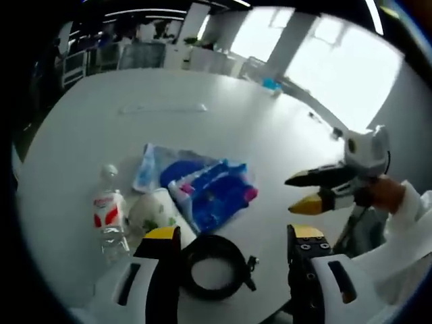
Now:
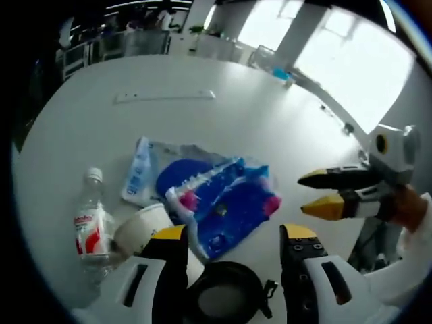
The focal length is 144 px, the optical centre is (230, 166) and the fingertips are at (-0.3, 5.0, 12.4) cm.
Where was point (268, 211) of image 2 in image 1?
[247, 199]
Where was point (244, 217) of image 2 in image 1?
[228, 202]
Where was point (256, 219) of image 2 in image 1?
[238, 205]
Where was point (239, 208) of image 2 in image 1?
[224, 195]
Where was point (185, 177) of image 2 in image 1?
[182, 173]
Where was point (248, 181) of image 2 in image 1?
[229, 175]
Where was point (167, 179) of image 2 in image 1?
[168, 175]
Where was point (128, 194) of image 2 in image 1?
[138, 186]
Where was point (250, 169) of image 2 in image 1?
[232, 167]
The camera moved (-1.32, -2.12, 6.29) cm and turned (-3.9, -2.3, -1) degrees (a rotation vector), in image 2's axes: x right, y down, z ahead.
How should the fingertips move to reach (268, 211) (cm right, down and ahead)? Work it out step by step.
Match in image 1: (247, 199)
Lens distortion: too large to triangulate
Depth ≈ 18.9 cm
Right of the camera ≈ 5.3 cm
Down from the camera ≈ 6.3 cm
Offset = (right, down, depth) - fingertips = (5.3, 6.3, 18.9) - (-0.3, 5.0, 12.4) = (5.6, 1.3, 6.5) cm
Between the fingers? no
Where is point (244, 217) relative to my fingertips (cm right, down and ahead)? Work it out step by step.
Match in image 1: (228, 202)
Lens distortion: small
Corrected for the turn = (228, 202) rotated by (3.9, 2.3, 1) degrees = (233, 192)
Parallax in y = 192 - 217 = -25 px
Pixels from centre = 192 - 166 = 26 px
Depth = (focal length * move down - pixels from centre * move ahead) / parallax = (144 * (-2.12) - 26 * 6.29) / (-25) = (-305.28 - 163.54) / (-25) = -468.82 / (-25) = 18.8 cm
Right of the camera ≈ 2.0 cm
Down from the camera ≈ 6.9 cm
Offset = (right, down, depth) - fingertips = (2.0, 6.9, 18.8) - (-0.3, 5.0, 12.4) = (2.3, 1.9, 6.4) cm
Between the fingers? no
